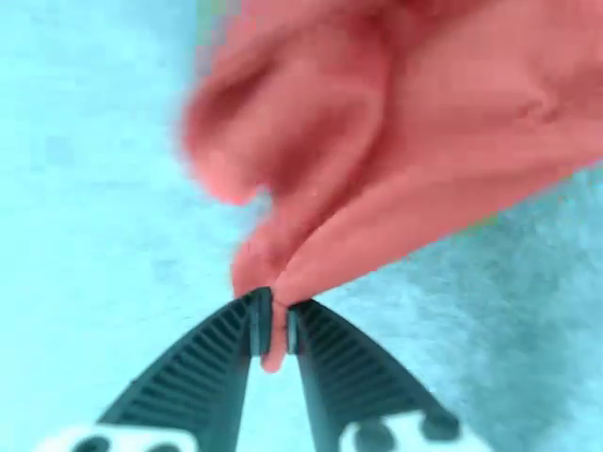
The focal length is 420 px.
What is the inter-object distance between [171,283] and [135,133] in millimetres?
81

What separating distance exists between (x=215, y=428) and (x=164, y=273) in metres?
0.159

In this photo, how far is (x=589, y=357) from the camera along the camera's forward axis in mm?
229

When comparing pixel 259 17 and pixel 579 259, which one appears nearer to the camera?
pixel 259 17

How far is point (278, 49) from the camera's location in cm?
17.5

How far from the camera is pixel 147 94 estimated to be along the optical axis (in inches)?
7.87

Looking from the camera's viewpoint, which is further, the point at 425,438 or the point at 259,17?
the point at 259,17

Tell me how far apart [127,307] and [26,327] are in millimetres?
64

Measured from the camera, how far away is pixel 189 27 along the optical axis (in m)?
0.189

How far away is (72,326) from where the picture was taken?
243 mm

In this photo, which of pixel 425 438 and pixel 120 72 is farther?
pixel 120 72

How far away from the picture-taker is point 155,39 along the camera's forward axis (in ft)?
0.627

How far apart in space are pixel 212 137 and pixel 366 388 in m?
0.132

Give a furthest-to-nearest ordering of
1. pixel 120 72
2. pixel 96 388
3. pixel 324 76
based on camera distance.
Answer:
pixel 96 388 > pixel 120 72 > pixel 324 76

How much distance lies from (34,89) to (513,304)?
0.260 meters

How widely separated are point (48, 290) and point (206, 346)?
178mm

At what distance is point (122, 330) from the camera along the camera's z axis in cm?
24.2

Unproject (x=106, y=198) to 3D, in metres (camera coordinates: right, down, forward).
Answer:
(-0.099, -0.015, 0.218)

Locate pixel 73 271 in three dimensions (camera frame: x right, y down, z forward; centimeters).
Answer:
(-12.3, 2.4, 23.3)

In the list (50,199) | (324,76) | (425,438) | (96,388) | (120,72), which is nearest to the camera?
(425,438)

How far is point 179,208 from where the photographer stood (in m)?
0.218

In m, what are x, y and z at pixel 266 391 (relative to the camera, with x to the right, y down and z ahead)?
(-0.020, 0.095, 0.247)

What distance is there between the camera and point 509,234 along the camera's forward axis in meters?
0.212
